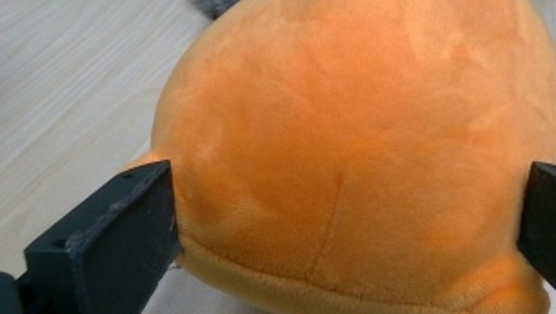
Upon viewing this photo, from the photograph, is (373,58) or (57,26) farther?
(57,26)

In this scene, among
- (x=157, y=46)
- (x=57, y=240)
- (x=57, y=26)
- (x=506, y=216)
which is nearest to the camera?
(x=57, y=240)

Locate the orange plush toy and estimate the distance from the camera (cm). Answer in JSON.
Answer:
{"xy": [364, 117], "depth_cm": 8.0}

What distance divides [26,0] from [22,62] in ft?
0.32

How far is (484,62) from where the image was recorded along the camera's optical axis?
0.08 meters

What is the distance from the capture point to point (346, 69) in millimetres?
81

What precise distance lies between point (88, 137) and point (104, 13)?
139 millimetres

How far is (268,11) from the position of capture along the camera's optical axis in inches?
3.57

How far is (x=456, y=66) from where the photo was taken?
82mm

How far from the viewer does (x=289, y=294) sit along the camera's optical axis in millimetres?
89

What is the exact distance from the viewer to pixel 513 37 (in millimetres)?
90

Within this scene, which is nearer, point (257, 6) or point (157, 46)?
point (257, 6)

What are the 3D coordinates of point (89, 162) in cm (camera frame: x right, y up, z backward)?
(-9.6, -0.3, -21.1)

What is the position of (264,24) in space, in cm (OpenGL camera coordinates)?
(-0.3, 3.0, -8.9)

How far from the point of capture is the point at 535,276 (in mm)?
85

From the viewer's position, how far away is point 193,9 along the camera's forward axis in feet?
1.00
